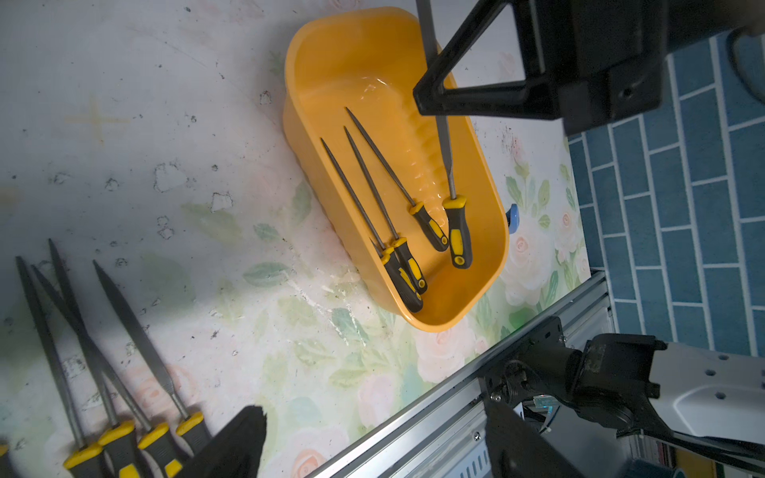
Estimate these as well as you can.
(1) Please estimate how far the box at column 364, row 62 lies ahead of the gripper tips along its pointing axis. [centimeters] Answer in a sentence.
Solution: I'd say 24.2 cm.
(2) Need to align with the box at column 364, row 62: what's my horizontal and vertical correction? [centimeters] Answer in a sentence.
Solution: I'd say 1.1 cm to the left and 12.3 cm up.
